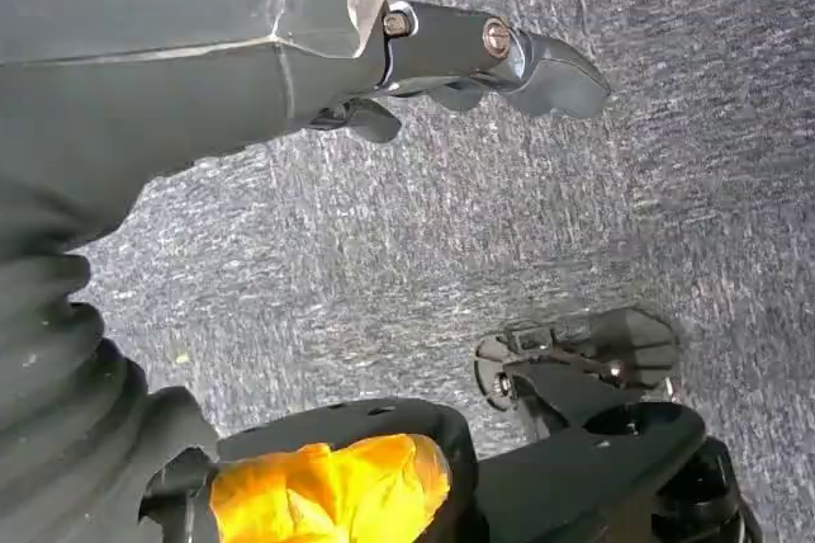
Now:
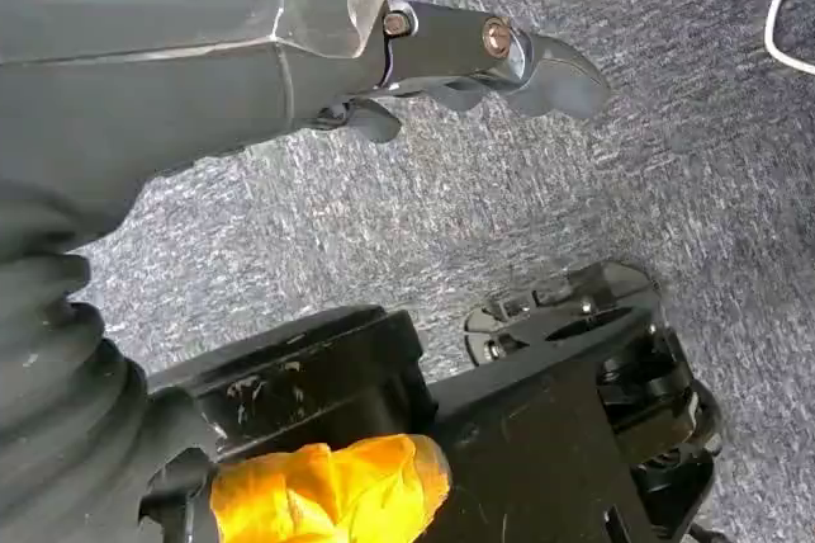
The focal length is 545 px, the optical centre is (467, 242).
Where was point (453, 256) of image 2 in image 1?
[473, 278]
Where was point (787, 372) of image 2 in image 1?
[801, 449]
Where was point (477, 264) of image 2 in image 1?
[497, 290]
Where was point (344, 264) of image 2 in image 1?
[361, 268]
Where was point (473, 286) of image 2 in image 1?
[490, 311]
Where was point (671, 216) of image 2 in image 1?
[703, 273]
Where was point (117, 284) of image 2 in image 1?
[129, 252]
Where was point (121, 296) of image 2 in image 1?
[131, 264]
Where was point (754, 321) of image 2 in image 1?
[774, 392]
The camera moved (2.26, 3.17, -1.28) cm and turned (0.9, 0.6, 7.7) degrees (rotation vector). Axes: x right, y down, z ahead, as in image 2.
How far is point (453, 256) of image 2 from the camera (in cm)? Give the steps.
Same point in image 1: (473, 278)
Lens distortion: small
With the camera's turn undone = (473, 278) rotated by (-0.9, -0.6, -7.7) degrees = (473, 286)
Disparity in y = 286 - 256 = 30 px
Pixels from centre = 286 - 242 = 44 px
Depth = (focal length * move down - pixels from centre * move ahead) / disparity = (545 * 3.17 - 44 * (-1.28)) / 30 = (1727.65 - (-56.32)) / 30 = 1783.97 / 30 = 59.5 cm
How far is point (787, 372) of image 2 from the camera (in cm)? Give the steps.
Same point in image 1: (801, 449)
Lens distortion: small
With the camera's turn undone = (801, 449) rotated by (-0.9, -0.6, -7.7) degrees = (820, 411)
Disparity in y = 411 - 372 = 39 px
Pixels from centre = 411 - 242 = 169 px
Depth = (focal length * move down - pixels from centre * move ahead) / disparity = (545 * 3.17 - 169 * (-1.28)) / 39 = (1727.65 - (-216.32)) / 39 = 1943.97 / 39 = 49.8 cm
